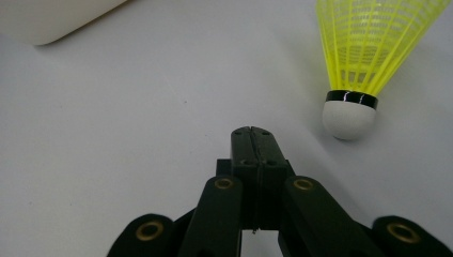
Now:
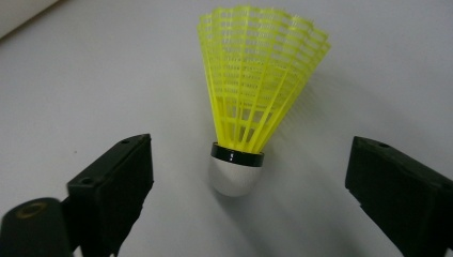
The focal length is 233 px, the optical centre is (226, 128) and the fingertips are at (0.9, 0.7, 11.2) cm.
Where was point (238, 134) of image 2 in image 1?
[357, 79]
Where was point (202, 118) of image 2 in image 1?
[305, 79]
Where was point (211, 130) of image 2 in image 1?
[314, 89]
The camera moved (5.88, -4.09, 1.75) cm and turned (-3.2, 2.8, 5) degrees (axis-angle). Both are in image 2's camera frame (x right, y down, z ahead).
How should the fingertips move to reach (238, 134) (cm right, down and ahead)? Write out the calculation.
Match in image 1: (357, 79)
Lens distortion: small
Without the rotation = (357, 79) rotated by (3.2, -2.8, -5) degrees = (339, 56)
Parallax in x = 339 - 238 = 101 px
Pixels from centre = 339 - 226 = 113 px
Depth = (focal length * move right - pixels from centre * move ahead) / parallax = (233 * 5.88 - 113 * 1.75) / 101 = (1370.04 - 197.75) / 101 = 1172.29 / 101 = 11.6 cm
Right of the camera = (x - centre x) * depth / focal length = (238 - 226) * 11.6 / 233 = 0.6 cm
Down from the camera = (y - centre y) * depth / focal length = (134 - 128) * 11.6 / 233 = 0.3 cm
Offset = (right, down, depth) - fingertips = (0.6, 0.3, 11.6) - (0.9, 0.7, 11.2) = (-0.3, -0.4, 0.4) cm
If I closed now, would that point be between the fingertips? yes
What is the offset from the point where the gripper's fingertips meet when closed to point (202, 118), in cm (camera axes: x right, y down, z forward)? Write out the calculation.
Match in image 1: (305, 79)
Lens distortion: small
Without the rotation = (305, 79) rotated by (3.2, -2.8, -5) degrees = (288, 60)
Parallax in x = 288 - 202 = 86 px
Pixels from centre = 288 - 226 = 62 px
Depth = (focal length * move right - pixels from centre * move ahead) / parallax = (233 * 5.88 - 62 * 1.75) / 86 = (1370.04 - 108.5) / 86 = 1261.54 / 86 = 14.7 cm
Right of the camera = (x - centre x) * depth / focal length = (202 - 226) * 14.7 / 233 = -1.5 cm
Down from the camera = (y - centre y) * depth / focal length = (118 - 128) * 14.7 / 233 = -0.6 cm
Offset = (right, down, depth) - fingertips = (-1.5, -0.6, 14.7) - (0.9, 0.7, 11.2) = (-2.4, -1.3, 3.5) cm
If I closed now, would that point be between the fingertips? no
